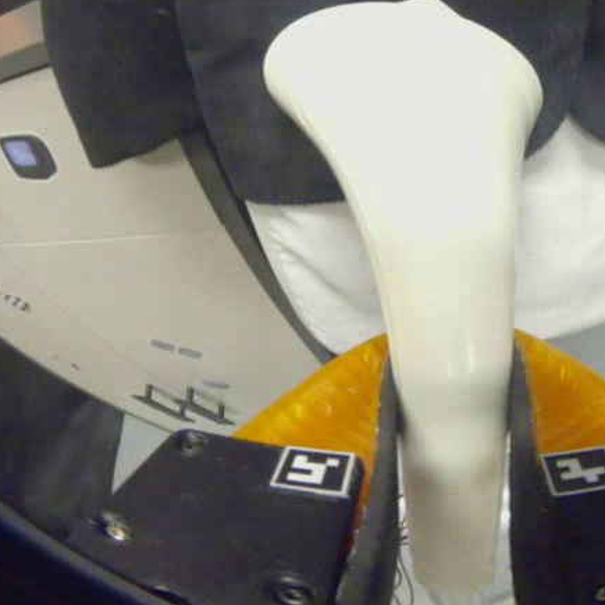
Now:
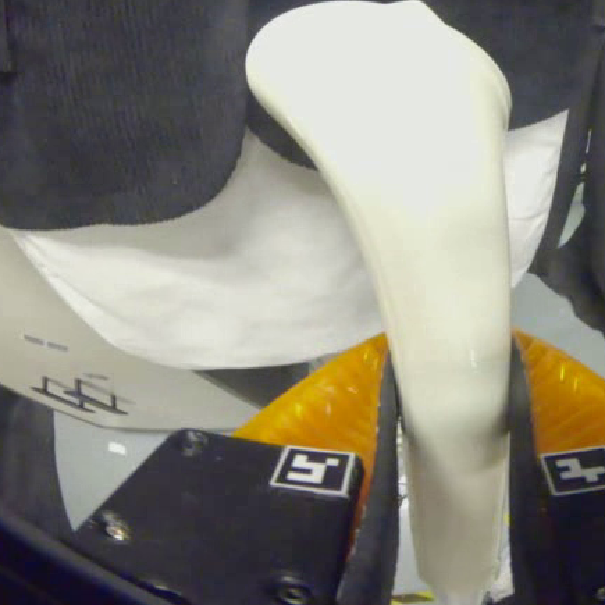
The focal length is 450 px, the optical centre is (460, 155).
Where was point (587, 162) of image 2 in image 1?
out of view
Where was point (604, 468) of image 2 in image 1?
on the gripper
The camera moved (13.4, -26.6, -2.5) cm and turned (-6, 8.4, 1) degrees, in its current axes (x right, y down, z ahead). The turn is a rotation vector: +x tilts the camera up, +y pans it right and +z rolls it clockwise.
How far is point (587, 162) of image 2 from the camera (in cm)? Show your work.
Same point in image 1: out of view, so can't triangulate
Estimated depth ≈ 94.3 cm
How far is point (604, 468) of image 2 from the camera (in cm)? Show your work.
Same point in image 1: it moves with the camera, so can't triangulate
Estimated depth ≈ 5.7 cm
